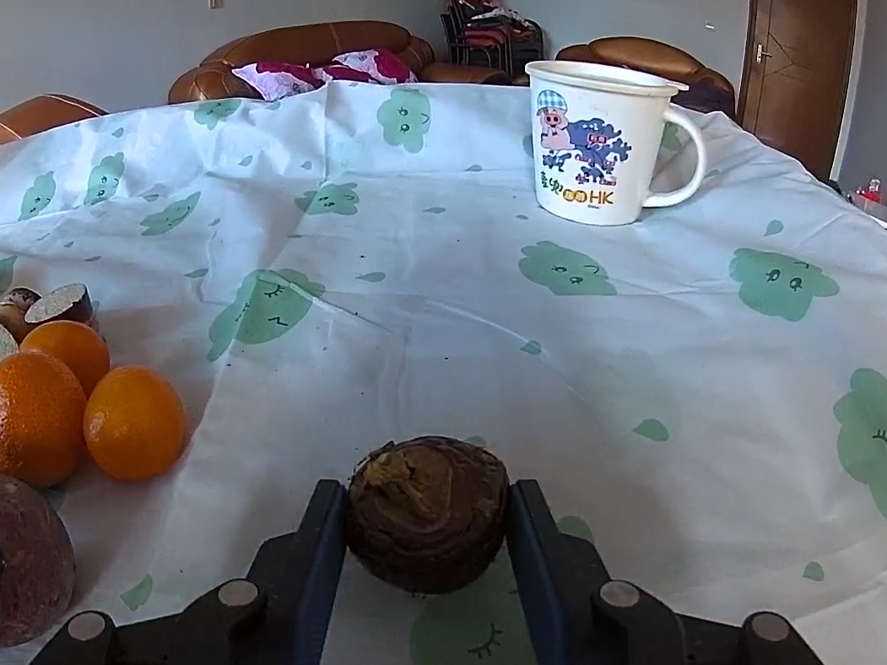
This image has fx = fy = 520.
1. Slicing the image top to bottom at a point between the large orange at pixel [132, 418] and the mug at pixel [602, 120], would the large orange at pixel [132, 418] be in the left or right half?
left
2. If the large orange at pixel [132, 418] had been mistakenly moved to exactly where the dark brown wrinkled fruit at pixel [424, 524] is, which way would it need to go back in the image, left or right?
left
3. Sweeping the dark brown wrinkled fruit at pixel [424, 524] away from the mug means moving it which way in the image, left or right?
left
